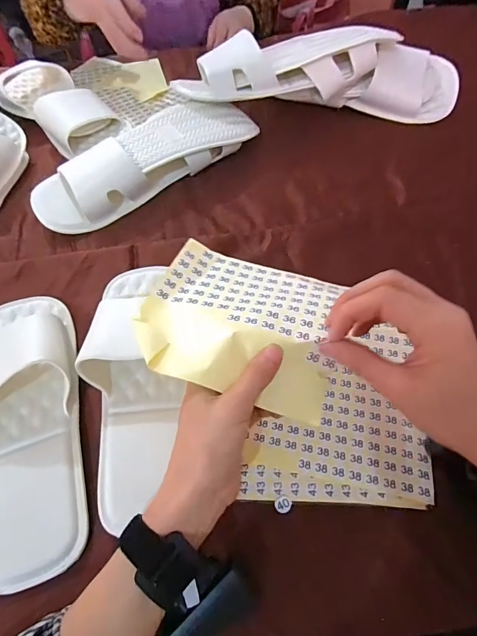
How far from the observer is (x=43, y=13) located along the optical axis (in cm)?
67.2

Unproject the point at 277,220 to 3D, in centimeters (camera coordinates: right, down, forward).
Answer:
(5.0, -12.3, 49.3)

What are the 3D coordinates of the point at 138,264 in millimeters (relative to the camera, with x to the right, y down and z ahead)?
(-122, -64, 465)

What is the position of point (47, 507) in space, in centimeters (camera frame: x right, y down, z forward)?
(-15.3, 15.2, 29.1)

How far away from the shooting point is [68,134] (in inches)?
22.38

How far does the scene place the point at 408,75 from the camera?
59.3 cm

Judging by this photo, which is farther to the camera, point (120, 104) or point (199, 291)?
point (120, 104)

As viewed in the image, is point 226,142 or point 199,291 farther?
point 226,142

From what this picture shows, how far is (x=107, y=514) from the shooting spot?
0.929 feet

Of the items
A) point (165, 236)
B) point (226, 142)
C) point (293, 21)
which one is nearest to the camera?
point (165, 236)

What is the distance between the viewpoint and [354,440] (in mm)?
320

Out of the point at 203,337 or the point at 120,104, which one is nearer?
the point at 203,337

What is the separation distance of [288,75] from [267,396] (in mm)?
501

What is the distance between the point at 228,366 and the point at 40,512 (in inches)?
7.55

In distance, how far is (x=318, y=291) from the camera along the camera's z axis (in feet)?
1.105

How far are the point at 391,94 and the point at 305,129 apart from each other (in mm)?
137

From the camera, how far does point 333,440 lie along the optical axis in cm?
32.1

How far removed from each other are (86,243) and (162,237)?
97 mm

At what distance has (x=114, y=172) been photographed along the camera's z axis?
0.481 meters

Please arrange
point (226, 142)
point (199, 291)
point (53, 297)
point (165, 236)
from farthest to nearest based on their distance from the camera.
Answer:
point (226, 142) > point (165, 236) > point (53, 297) > point (199, 291)

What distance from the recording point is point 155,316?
304mm

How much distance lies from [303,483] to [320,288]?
170mm

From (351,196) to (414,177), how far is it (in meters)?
0.094
